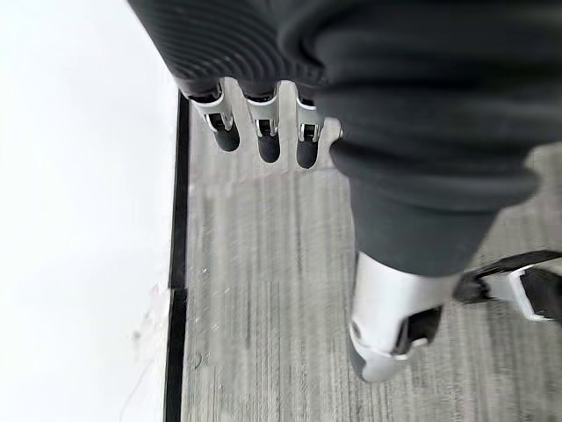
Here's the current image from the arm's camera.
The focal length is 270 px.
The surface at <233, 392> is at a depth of 62.6 cm.
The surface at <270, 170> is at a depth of 68.0 cm.
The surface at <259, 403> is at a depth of 59.9 cm.
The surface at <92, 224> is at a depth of 54.5 cm.
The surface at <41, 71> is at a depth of 48.8 cm.
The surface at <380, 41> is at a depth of 4.9 cm.
